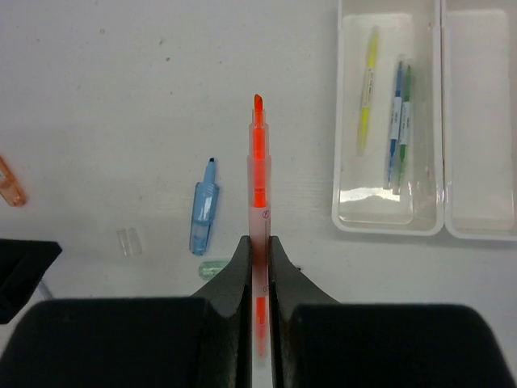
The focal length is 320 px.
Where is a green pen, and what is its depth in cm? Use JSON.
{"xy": [406, 99], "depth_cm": 34.8}
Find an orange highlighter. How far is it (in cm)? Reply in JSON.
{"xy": [259, 159], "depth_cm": 12.9}
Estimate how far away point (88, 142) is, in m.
0.409
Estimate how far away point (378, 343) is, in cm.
3.2
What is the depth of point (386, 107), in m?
0.355
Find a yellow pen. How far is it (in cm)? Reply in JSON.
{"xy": [372, 48], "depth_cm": 36.6}
